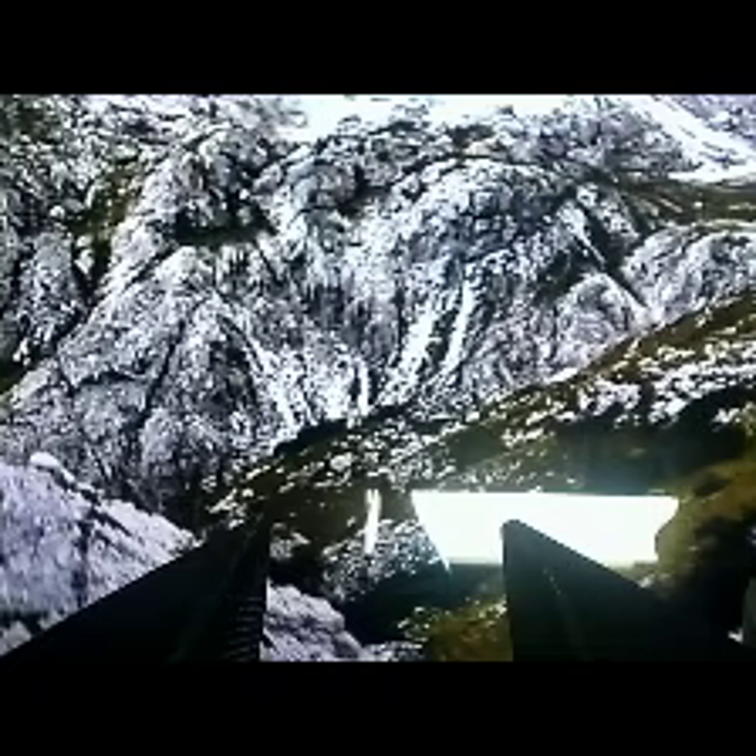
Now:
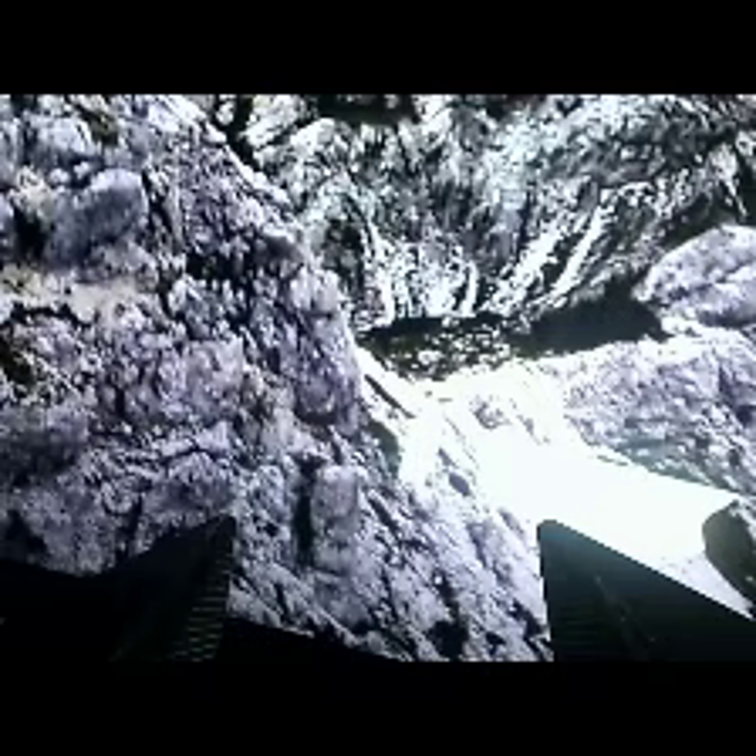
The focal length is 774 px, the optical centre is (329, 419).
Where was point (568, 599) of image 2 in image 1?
on the gripper
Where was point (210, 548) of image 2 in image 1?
on the gripper
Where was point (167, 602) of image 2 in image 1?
on the gripper
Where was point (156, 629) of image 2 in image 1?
on the gripper
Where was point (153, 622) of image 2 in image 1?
on the gripper
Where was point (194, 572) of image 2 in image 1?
on the gripper
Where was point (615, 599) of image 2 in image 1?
on the gripper
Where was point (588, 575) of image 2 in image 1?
on the gripper
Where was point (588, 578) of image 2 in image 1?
on the gripper
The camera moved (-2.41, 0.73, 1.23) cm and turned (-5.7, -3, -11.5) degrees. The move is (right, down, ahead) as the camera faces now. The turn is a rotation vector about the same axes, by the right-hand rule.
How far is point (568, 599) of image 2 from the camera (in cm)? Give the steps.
Same point in image 1: it moves with the camera, so can't triangulate
Estimated depth ≈ 14.7 cm
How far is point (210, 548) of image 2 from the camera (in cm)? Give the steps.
Same point in image 1: it moves with the camera, so can't triangulate
Estimated depth ≈ 14.9 cm
